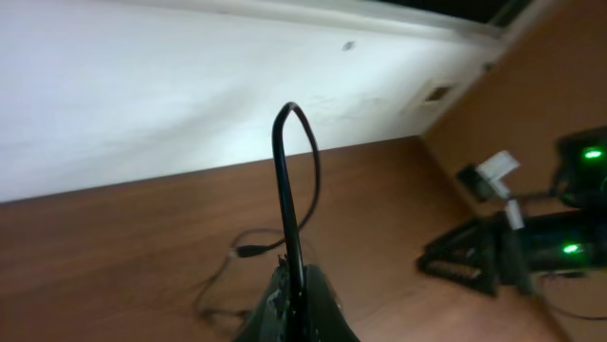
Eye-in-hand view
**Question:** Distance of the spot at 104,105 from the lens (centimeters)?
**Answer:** I'd estimate 43.0 centimeters.

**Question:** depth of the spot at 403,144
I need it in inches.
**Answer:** The depth is 40.8 inches.

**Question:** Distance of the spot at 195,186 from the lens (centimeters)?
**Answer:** It's roughly 64.4 centimeters from the lens.

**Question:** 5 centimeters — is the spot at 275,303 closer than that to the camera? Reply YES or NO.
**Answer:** NO

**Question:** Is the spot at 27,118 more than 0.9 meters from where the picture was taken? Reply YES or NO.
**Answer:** NO

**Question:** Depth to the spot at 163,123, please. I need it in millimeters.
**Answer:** I'd estimate 509 millimeters.

